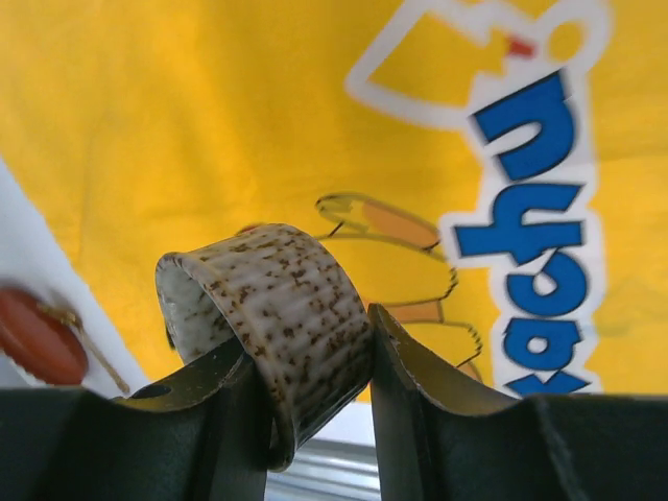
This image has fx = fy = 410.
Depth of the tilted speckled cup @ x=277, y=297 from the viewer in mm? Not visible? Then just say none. 105 mm.
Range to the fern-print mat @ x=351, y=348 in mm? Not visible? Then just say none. none
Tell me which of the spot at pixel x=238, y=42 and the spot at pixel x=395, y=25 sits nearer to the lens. The spot at pixel x=395, y=25.
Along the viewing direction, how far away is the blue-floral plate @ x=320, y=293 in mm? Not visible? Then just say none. none
